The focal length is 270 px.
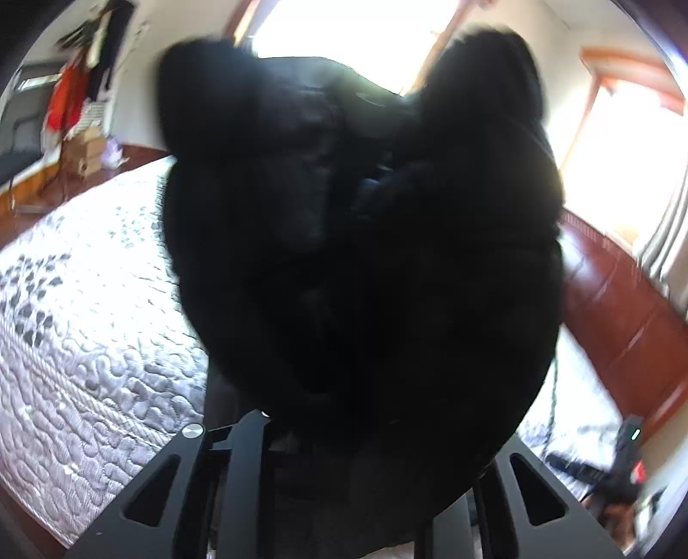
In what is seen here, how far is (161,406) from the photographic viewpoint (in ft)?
0.617

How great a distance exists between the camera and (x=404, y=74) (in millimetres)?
1568

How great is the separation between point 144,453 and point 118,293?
0.210m

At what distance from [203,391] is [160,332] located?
0.090m

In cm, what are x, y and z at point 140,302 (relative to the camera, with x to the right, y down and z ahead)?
(-25.4, 1.4, 26.0)

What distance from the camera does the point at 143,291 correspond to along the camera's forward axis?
0.275 metres

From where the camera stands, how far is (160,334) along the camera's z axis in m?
0.244

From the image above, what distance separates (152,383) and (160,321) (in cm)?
8.6

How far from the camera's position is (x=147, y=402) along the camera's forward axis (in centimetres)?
18.2

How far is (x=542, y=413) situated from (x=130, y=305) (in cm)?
70.0

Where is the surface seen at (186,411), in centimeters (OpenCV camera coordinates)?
(-14.8, 11.3, 19.8)

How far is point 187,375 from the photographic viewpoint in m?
0.227

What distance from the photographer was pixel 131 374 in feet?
0.625

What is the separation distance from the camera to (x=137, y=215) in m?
0.390

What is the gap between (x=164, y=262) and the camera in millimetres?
335

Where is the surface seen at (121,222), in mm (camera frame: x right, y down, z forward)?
(-417, -131, 353)
